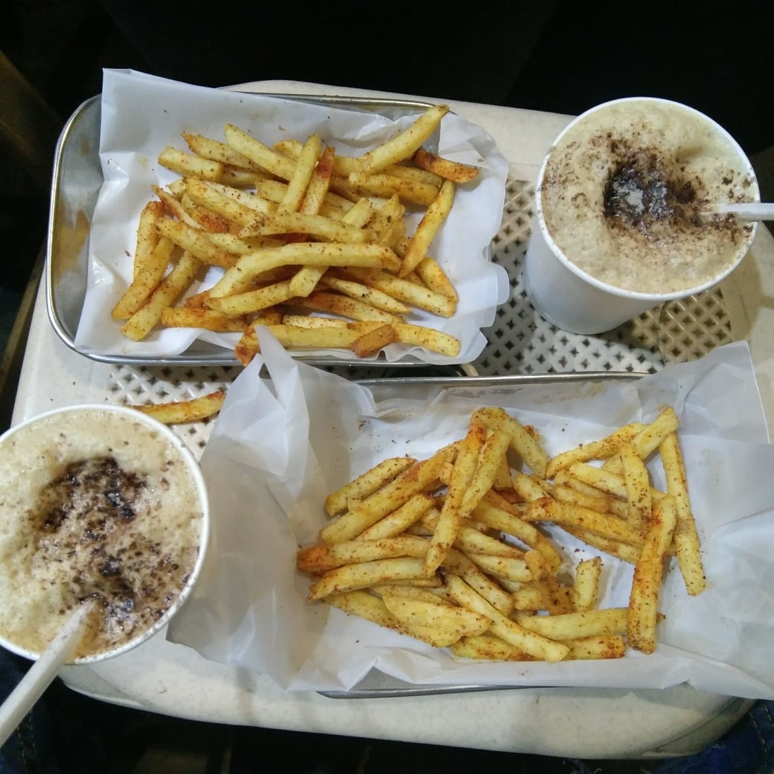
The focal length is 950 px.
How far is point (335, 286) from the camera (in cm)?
41.1
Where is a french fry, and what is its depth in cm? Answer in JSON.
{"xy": [300, 257], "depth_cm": 38.9}
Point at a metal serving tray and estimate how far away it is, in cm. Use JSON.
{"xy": [79, 221], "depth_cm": 43.0}
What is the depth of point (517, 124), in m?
0.472
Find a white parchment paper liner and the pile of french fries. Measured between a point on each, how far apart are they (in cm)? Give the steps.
White parchment paper liner: pixel (270, 122), depth ≈ 43.5 cm
Pile of french fries: pixel (497, 543), depth ≈ 38.5 cm
Offset in the image plane ≈ 21.0 cm
Depth offset = 43.5 - 38.5 = 5.0 cm
Distance = √(offset in the image plane² + depth offset²) = √(21.0² + 5.0²) = 21.6 cm
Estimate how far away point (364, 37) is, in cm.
50.9
